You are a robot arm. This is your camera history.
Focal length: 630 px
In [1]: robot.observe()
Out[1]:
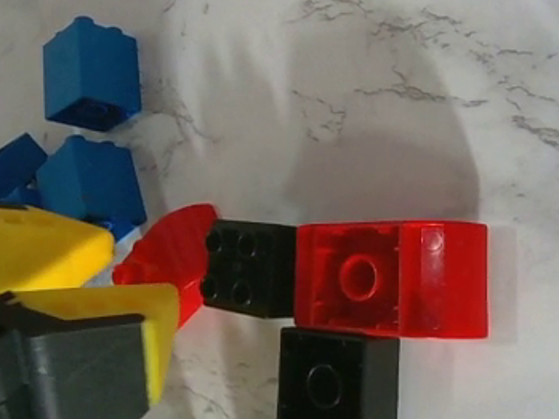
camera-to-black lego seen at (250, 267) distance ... 21.1cm.
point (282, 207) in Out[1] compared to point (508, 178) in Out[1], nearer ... Point (508, 178) in Out[1].
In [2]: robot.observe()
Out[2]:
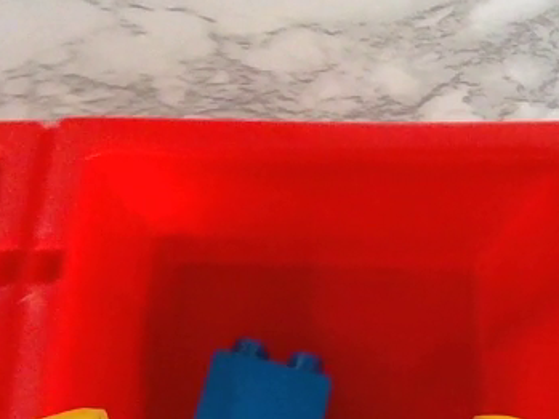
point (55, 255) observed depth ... 12.9cm.
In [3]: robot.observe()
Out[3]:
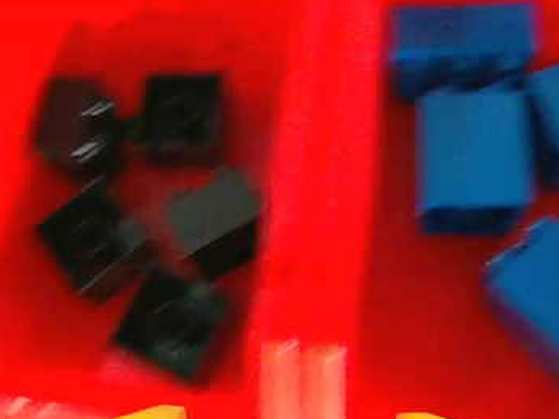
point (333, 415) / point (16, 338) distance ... 13.1cm.
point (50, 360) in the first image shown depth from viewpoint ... 17.1cm.
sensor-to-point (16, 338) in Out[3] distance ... 22.3cm.
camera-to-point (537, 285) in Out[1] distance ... 16.9cm.
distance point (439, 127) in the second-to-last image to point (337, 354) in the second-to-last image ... 8.6cm.
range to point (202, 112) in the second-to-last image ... 22.9cm.
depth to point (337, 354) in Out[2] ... 19.3cm.
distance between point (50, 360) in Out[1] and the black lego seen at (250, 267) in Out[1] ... 6.9cm.
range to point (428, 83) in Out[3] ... 22.2cm.
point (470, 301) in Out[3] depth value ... 20.8cm.
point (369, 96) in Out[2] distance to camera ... 22.7cm.
